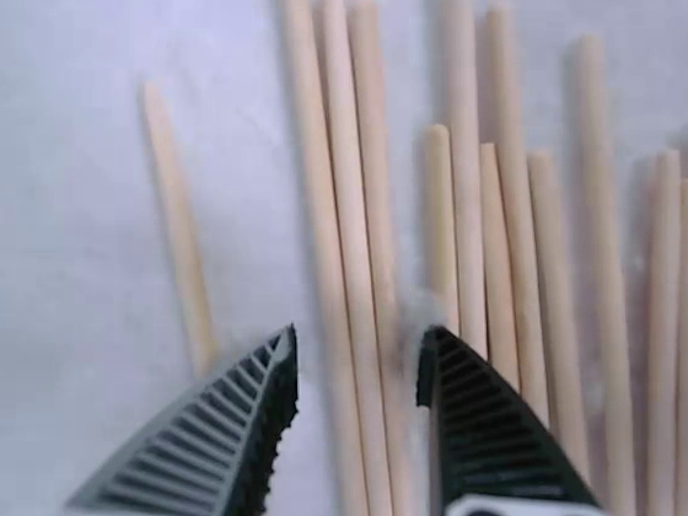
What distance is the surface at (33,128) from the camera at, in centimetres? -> roughly 12.2 centimetres
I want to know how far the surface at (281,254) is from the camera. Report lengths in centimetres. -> roughly 12.7 centimetres
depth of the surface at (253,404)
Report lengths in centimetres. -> roughly 10.0 centimetres
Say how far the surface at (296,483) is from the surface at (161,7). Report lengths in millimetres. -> roughly 114 millimetres
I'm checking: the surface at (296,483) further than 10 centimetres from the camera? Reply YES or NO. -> YES
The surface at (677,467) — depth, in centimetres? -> roughly 13.3 centimetres
